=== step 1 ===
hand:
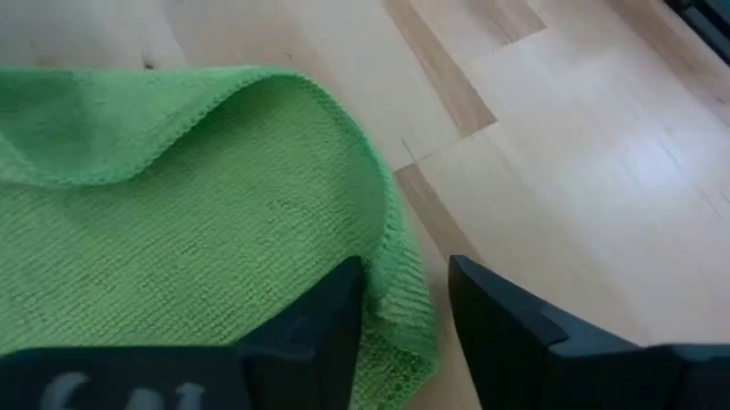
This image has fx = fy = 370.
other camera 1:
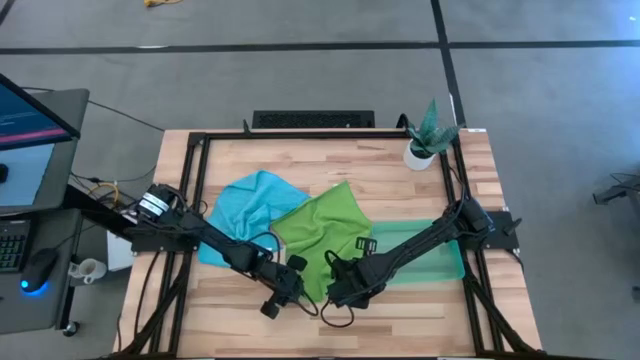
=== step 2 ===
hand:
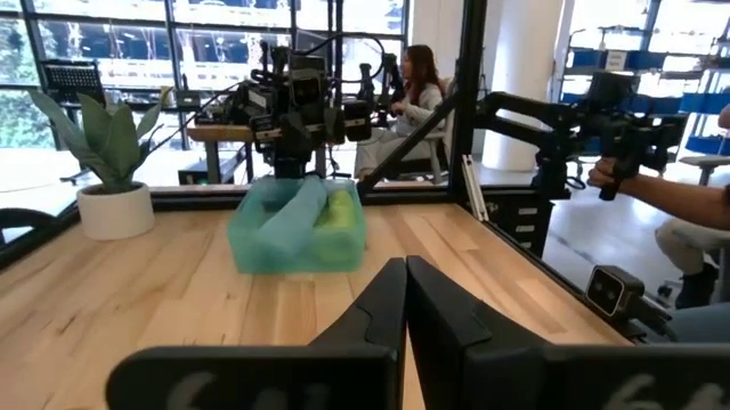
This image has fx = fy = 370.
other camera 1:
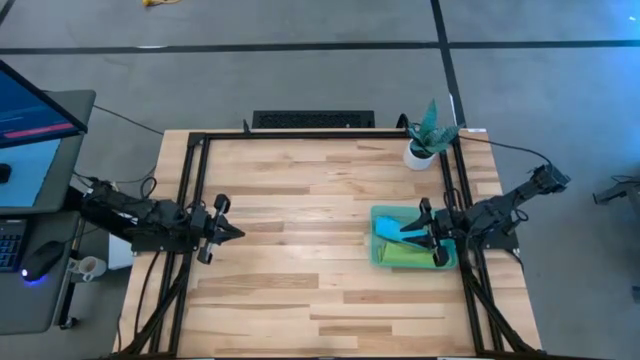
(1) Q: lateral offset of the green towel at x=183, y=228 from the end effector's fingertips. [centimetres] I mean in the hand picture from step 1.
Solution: 6.8 cm to the left
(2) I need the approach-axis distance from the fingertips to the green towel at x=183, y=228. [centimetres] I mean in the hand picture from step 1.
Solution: roughly 0.9 cm
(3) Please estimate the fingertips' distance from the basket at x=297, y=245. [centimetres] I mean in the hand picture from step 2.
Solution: roughly 39.0 cm
